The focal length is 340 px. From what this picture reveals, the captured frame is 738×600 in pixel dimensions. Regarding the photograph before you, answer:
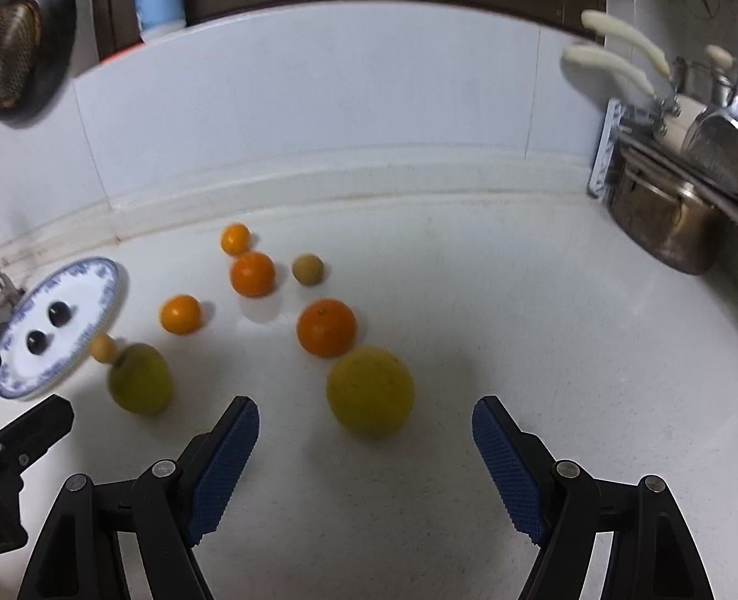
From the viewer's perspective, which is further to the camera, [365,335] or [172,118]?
[172,118]

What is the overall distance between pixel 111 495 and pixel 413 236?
13.17 inches

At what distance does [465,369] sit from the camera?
22.7 cm

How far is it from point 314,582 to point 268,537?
36 mm

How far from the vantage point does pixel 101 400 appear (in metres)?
0.201

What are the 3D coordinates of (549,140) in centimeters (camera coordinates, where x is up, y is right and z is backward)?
(22.9, 25.8, -39.6)

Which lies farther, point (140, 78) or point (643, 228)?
point (643, 228)

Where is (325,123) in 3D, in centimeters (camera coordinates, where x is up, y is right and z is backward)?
(20.6, -5.1, -35.5)

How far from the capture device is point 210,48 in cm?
26.4

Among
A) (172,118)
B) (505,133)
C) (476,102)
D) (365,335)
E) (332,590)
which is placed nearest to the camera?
(332,590)

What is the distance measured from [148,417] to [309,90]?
35.6 cm

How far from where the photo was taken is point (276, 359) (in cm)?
23.6

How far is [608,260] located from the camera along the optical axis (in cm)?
32.2

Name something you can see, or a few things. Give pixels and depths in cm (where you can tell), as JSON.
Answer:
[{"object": "metal pot", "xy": [663, 225]}, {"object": "strainer", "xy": [12, 44]}, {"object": "blue-and-white plate", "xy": [103, 280], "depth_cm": 30.1}]

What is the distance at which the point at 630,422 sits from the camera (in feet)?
0.594

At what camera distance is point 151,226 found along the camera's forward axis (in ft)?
1.256

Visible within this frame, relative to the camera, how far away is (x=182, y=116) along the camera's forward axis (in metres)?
0.311

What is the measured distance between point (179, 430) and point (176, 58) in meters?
0.375
